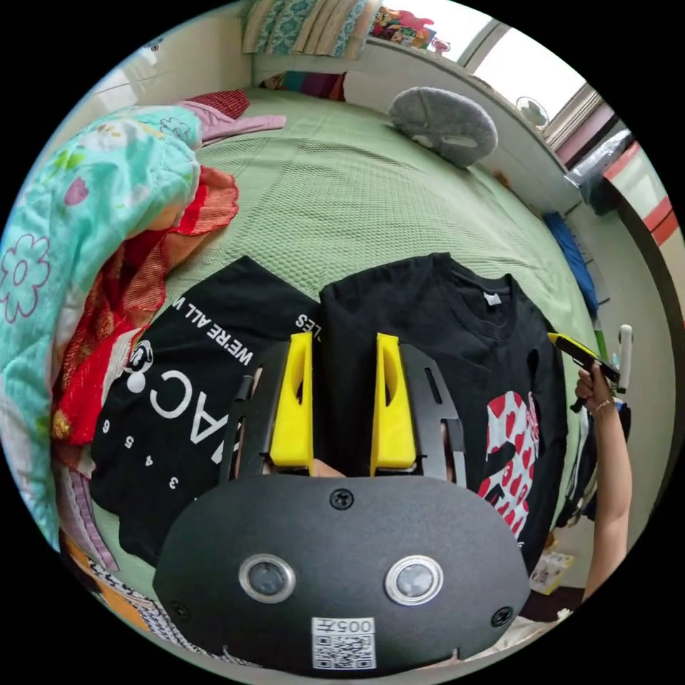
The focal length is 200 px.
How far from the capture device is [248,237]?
7.85 inches

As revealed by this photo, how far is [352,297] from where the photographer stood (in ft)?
0.64

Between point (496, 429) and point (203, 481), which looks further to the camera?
point (496, 429)

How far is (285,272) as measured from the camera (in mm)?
195

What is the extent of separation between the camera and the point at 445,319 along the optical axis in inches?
8.64

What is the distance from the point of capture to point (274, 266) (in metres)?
0.20

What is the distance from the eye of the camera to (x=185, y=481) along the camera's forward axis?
0.358 feet

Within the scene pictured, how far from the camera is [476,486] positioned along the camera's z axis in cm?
15.7

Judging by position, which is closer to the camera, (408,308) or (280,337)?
(280,337)

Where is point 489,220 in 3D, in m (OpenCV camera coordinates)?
(0.395, -0.345, 0.394)

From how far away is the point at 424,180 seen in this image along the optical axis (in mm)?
346

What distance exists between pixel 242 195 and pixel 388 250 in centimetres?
22.7

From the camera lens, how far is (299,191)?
242 millimetres

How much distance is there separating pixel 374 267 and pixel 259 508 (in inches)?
8.77

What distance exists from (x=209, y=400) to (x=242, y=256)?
0.469 feet

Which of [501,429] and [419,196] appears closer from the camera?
[501,429]

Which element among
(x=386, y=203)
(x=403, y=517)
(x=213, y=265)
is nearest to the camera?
(x=403, y=517)

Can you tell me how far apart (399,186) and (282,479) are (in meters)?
0.45

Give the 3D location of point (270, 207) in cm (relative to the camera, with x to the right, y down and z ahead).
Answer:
(-10.0, -18.9, 22.1)

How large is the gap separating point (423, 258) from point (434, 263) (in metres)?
0.02

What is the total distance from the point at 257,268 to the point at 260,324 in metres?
0.06

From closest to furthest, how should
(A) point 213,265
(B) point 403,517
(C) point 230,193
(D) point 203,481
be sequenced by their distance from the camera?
(B) point 403,517 < (D) point 203,481 < (A) point 213,265 < (C) point 230,193

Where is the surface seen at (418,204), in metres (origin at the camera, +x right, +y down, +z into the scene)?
(0.136, -0.262, 0.297)
